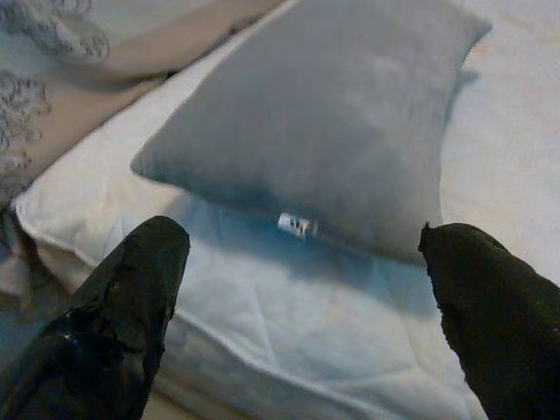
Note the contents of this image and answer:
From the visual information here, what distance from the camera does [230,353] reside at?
34.1 cm

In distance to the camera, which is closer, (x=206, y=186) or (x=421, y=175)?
(x=421, y=175)

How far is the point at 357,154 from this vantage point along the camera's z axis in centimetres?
24.3

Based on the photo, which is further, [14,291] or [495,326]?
[14,291]

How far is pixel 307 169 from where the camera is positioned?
0.817 ft

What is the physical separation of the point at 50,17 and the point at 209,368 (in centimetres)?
48.9

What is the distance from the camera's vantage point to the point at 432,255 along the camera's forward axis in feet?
0.320

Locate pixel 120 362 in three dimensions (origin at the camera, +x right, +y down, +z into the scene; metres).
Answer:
(-0.028, 0.027, 0.061)

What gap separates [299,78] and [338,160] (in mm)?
87

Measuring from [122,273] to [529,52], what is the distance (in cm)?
67.7

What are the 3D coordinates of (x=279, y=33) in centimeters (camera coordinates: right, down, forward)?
(-0.1, -16.8, 34.2)

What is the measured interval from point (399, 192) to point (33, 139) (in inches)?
17.93

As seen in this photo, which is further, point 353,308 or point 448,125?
point 448,125

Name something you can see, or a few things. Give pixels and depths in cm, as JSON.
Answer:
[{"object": "small tag", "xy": [298, 226], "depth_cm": 26.0}]

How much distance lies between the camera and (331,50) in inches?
12.00

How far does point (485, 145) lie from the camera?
15.54 inches

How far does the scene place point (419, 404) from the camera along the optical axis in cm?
26.8

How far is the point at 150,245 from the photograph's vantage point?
8.3 cm
